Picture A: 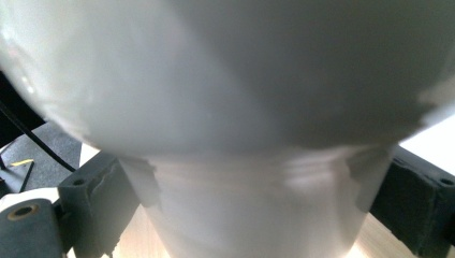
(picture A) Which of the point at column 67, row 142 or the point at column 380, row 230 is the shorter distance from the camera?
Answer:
point at column 380, row 230
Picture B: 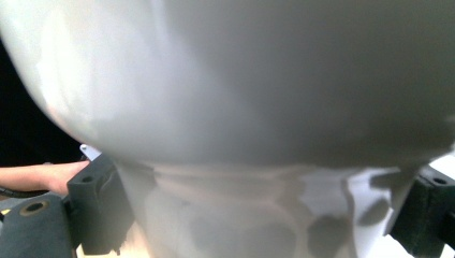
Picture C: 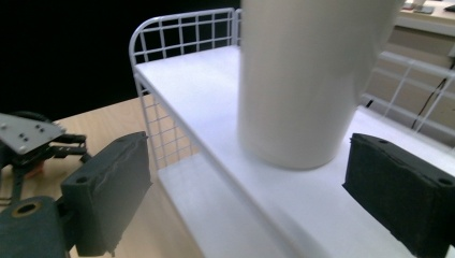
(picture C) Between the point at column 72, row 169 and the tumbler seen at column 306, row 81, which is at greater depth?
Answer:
point at column 72, row 169
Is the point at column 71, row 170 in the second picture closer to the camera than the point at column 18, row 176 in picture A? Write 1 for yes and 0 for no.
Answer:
1
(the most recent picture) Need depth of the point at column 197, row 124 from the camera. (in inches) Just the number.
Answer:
7.7
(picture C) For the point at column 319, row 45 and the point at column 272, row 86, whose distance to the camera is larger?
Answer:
point at column 272, row 86
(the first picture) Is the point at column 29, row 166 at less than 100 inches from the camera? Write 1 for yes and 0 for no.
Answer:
1
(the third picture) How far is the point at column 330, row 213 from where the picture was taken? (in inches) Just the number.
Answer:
5.3
